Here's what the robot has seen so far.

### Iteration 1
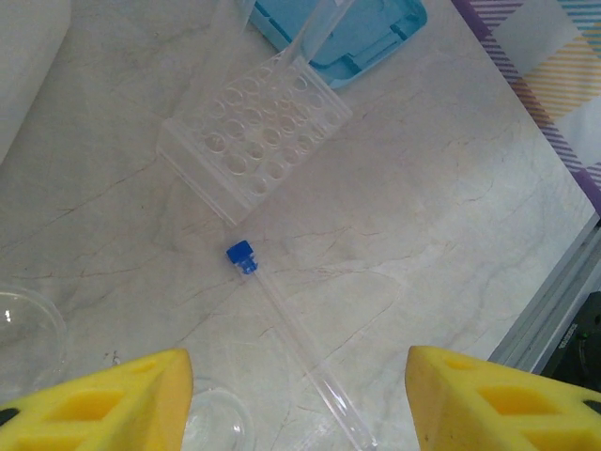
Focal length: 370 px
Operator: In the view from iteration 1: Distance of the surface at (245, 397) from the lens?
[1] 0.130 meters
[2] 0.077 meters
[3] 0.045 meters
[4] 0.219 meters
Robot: [4] 0.219 meters
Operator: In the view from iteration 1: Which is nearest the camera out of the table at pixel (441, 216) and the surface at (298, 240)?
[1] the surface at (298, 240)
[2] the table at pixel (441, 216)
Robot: [1] the surface at (298, 240)

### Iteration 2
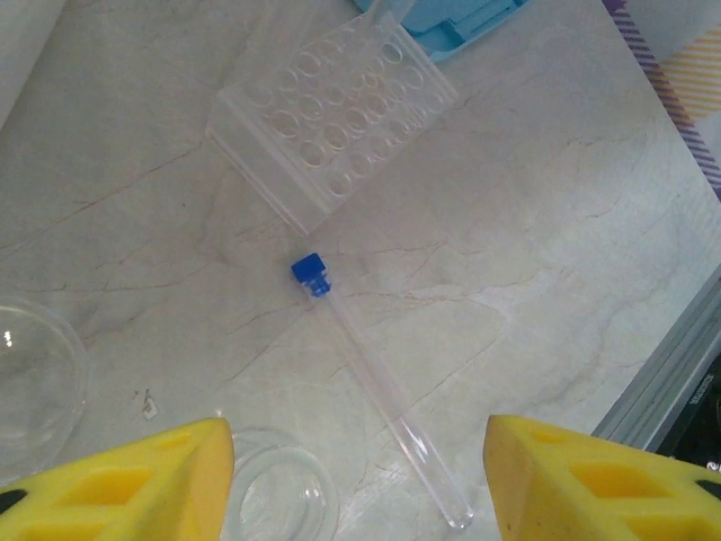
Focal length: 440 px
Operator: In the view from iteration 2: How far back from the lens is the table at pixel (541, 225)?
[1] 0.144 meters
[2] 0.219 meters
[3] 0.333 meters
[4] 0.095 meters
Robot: [3] 0.333 meters
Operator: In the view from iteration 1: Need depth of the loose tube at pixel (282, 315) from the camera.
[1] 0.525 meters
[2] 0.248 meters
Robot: [2] 0.248 meters

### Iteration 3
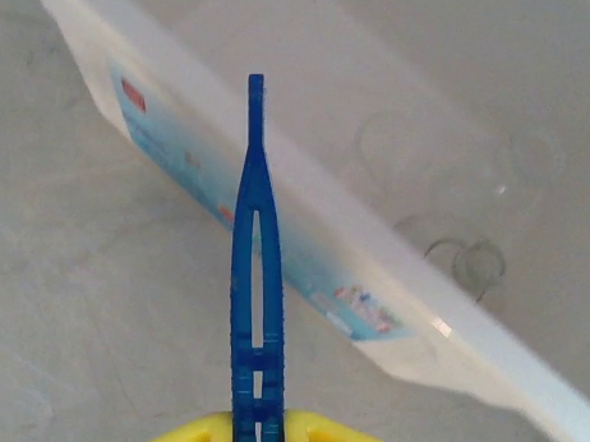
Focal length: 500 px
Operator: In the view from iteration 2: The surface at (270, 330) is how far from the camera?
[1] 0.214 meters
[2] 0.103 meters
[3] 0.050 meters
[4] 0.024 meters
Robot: [1] 0.214 meters
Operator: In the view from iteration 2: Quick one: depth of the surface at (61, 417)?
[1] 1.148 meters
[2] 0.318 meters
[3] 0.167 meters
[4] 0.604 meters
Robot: [3] 0.167 meters
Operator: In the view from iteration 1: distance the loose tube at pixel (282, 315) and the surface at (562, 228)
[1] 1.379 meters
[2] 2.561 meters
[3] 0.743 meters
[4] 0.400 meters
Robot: [4] 0.400 meters
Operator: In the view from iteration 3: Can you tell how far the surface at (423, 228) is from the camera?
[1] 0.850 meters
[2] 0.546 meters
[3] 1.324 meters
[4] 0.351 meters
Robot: [4] 0.351 meters
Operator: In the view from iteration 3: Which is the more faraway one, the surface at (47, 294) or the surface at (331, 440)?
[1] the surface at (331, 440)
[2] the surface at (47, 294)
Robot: [2] the surface at (47, 294)
